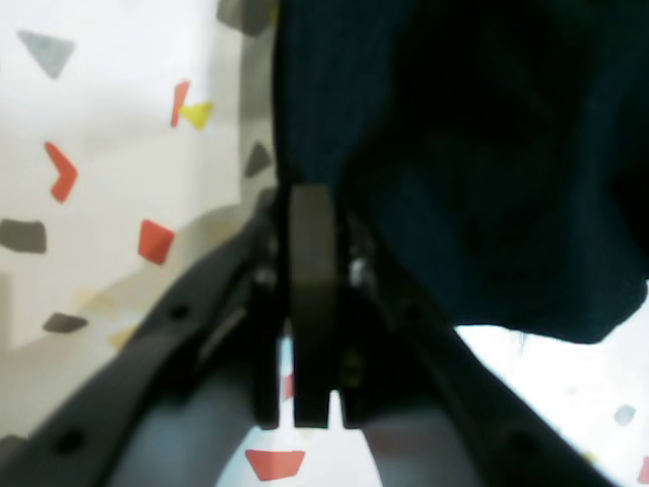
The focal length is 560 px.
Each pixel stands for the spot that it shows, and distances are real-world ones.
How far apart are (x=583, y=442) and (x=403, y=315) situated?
0.104m

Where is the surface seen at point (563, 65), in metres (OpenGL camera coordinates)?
(0.056, 0.042, -0.134)

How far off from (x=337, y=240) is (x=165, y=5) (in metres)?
0.062

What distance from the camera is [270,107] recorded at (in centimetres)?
12.4

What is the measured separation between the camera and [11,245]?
11.3 cm

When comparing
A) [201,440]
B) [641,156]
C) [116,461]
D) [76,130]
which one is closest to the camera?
[116,461]

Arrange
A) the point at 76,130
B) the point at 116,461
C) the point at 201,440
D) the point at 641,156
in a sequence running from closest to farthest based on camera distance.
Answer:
the point at 116,461, the point at 201,440, the point at 76,130, the point at 641,156

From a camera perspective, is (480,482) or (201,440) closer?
(480,482)

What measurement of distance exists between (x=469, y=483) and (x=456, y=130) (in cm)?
9.1

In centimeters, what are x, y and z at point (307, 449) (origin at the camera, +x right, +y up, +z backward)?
(-0.4, -5.0, -13.5)

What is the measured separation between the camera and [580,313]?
0.460ft

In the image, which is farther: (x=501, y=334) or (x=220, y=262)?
(x=501, y=334)

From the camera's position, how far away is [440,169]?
13.5cm

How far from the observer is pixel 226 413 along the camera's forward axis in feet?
0.302

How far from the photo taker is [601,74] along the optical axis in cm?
13.5

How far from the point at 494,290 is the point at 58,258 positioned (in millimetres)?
101

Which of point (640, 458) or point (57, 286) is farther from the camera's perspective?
point (640, 458)

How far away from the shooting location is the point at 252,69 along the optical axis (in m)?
0.122

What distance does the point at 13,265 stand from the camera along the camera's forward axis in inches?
4.48

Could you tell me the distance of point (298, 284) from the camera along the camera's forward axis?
96 millimetres

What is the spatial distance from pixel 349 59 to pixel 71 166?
6.3 cm

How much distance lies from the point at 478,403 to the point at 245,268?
4.5cm

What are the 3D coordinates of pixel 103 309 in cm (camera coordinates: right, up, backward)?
(-4.8, -1.4, -12.0)
